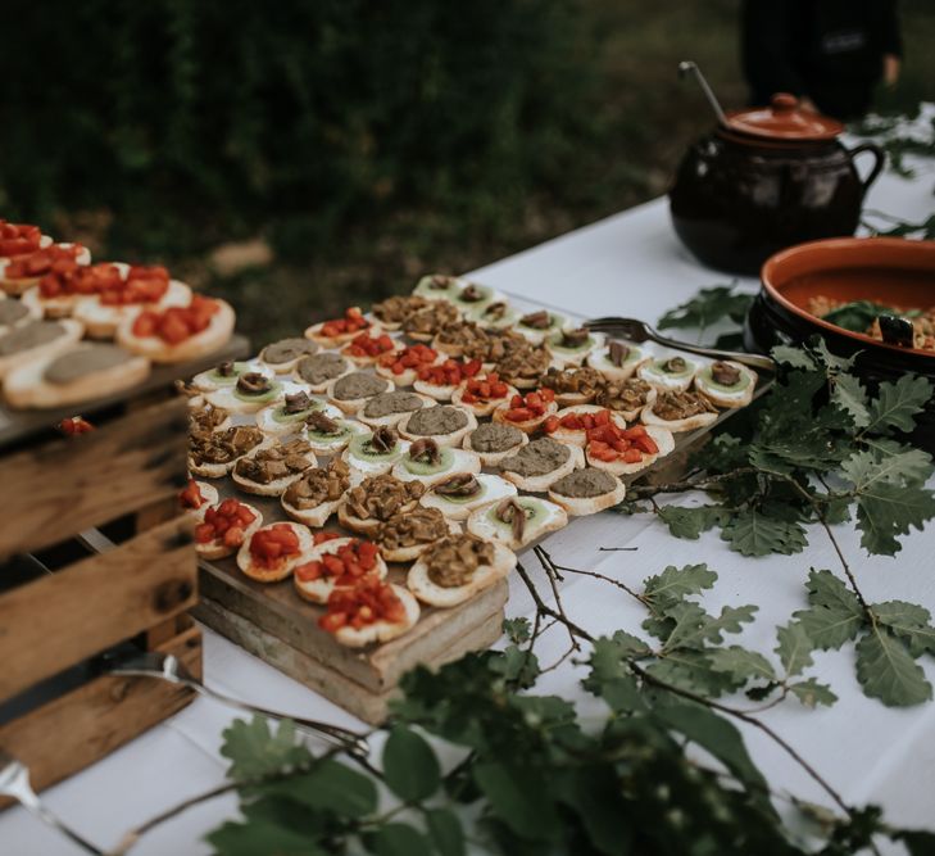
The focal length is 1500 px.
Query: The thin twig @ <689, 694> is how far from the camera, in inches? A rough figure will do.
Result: approximately 40 in
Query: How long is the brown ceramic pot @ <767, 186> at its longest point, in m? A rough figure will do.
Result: approximately 0.24 m
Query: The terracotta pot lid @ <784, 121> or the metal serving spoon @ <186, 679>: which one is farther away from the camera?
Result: the terracotta pot lid
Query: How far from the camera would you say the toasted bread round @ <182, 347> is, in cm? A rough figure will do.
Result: approximately 93 cm
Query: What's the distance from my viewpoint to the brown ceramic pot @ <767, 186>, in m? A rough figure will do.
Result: approximately 1.63 m
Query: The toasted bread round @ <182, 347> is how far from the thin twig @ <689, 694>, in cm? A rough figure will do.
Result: approximately 41 cm
